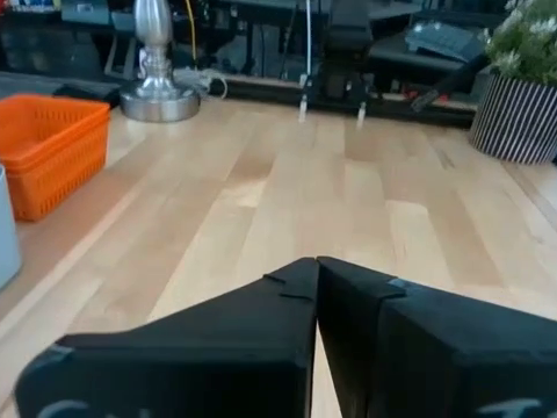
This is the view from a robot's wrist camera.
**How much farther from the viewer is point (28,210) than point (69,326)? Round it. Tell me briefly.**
That's about 9 centimeters.

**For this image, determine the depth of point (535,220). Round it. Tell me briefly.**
About 43 centimeters from the camera.

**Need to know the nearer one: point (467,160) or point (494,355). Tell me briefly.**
point (494,355)

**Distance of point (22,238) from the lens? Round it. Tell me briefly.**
About 32 centimeters from the camera.

